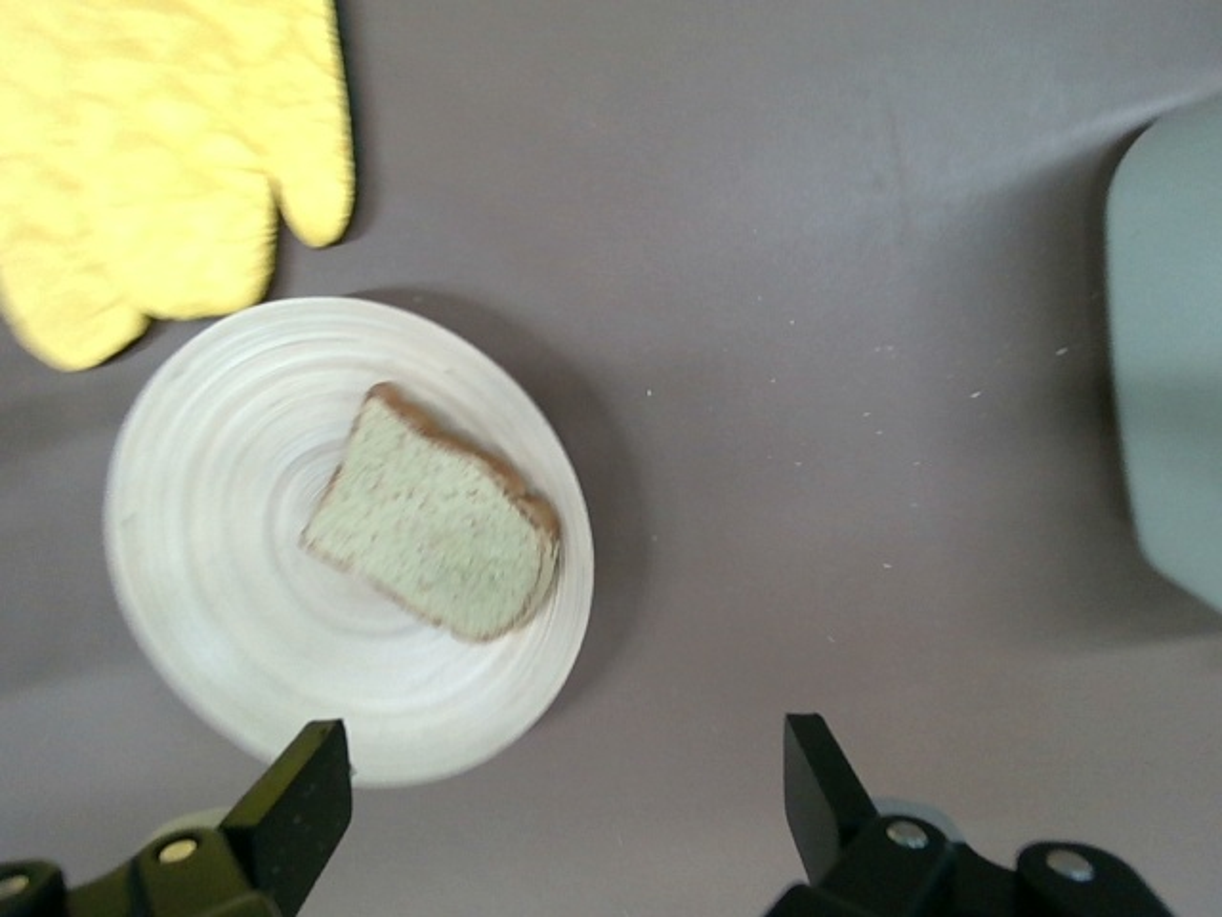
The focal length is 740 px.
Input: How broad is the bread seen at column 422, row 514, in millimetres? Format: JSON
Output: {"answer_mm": 136}
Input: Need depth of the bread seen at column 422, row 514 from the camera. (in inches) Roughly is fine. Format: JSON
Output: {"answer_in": 17}
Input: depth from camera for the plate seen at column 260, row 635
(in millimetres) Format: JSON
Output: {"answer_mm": 470}
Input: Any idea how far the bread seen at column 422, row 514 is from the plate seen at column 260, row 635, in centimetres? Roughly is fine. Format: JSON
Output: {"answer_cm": 15}
